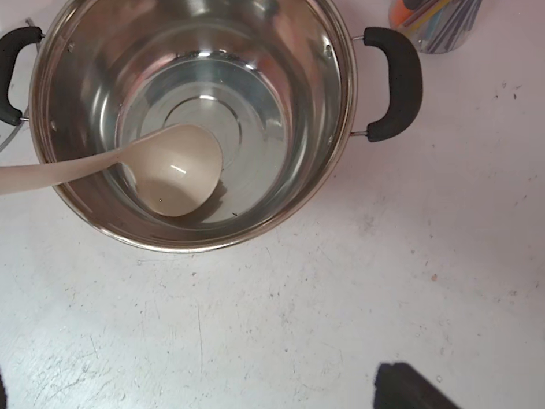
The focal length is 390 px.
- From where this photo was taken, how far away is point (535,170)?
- 429 millimeters.
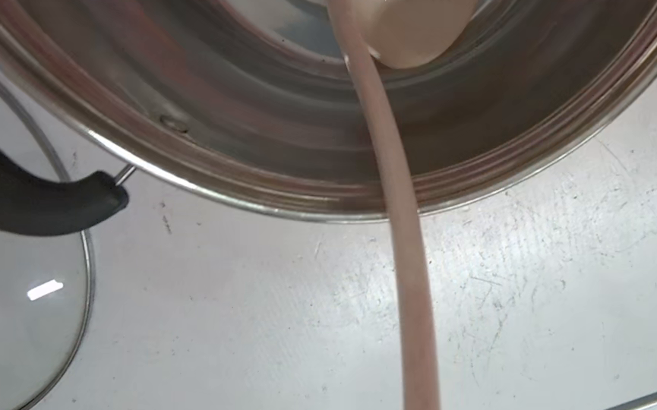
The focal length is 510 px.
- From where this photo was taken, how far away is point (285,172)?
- 184 millimeters.
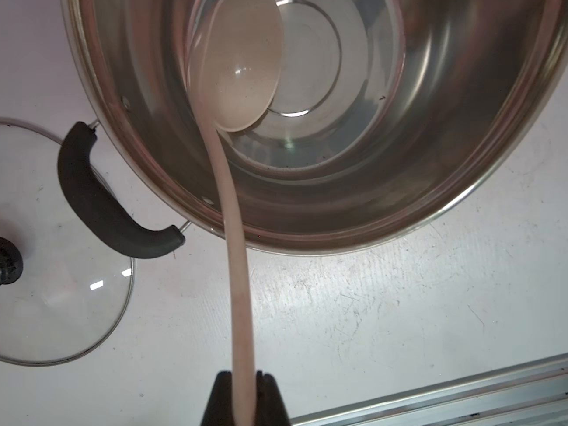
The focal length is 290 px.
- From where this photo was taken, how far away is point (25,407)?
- 310 millimeters.
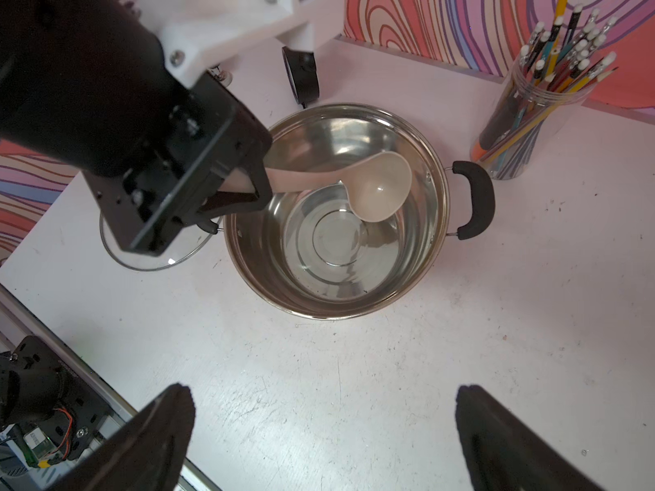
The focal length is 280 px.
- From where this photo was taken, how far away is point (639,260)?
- 361 millimeters.
